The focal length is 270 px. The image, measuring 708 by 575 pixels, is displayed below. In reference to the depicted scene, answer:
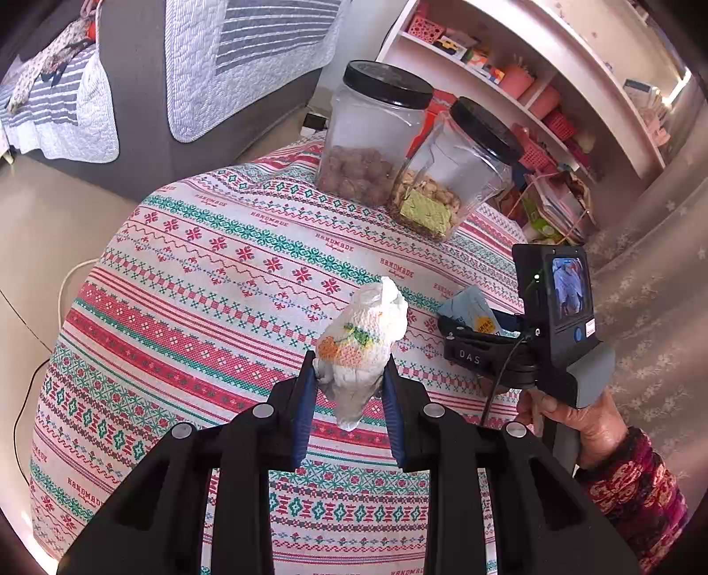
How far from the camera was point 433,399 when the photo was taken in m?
0.236

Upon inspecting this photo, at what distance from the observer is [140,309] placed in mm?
174

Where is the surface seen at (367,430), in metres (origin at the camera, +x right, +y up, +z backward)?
(0.015, -0.111, -0.201)

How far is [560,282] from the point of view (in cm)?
14.1

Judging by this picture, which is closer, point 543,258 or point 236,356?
point 543,258

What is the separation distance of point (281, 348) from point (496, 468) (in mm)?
178

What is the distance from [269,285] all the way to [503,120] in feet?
3.774

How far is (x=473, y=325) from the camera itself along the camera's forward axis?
25.5 centimetres

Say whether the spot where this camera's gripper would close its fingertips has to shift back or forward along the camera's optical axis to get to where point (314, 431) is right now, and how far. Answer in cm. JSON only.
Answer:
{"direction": "forward", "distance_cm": 5.6}

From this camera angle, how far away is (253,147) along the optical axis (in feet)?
2.170

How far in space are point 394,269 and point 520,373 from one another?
0.550 feet

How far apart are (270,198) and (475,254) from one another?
0.281 meters

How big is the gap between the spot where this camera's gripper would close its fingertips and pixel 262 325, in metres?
0.106

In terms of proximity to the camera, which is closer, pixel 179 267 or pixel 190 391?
pixel 190 391

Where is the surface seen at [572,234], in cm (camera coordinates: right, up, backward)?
(78.6, 20.4, -70.2)

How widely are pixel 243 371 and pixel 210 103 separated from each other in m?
0.421

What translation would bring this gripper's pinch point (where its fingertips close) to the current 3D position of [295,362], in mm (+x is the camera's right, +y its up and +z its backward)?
(-42, -20, -76)

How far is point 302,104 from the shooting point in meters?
0.822

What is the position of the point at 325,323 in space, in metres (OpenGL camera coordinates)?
(-0.020, -0.027, -0.231)

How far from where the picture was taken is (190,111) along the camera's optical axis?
28.6 centimetres

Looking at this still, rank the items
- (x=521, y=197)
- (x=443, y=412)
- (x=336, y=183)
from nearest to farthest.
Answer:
(x=443, y=412), (x=336, y=183), (x=521, y=197)

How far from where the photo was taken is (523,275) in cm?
15.7

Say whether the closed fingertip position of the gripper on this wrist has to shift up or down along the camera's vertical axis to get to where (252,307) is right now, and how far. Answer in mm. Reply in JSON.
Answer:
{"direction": "up", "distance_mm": 23}

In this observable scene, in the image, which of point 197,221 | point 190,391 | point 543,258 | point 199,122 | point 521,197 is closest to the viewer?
point 543,258

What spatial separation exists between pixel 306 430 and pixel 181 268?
7.54 inches

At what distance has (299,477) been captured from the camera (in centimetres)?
16.6

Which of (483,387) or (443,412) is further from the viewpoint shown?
(483,387)
